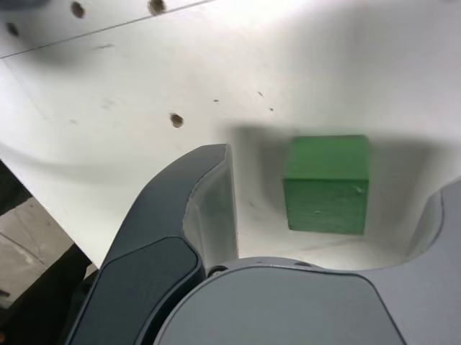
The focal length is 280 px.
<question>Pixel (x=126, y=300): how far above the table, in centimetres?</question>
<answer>about 12.7 centimeters</answer>
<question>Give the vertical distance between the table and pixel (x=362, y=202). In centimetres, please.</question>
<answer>about 4.0 centimeters</answer>
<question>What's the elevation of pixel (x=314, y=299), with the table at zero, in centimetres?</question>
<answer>about 11.8 centimeters</answer>
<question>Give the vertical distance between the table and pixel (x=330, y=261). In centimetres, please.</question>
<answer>about 0.0 centimeters</answer>
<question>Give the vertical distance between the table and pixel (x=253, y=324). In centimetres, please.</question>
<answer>about 12.6 centimeters</answer>
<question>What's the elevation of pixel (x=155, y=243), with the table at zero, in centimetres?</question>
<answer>about 11.1 centimeters</answer>
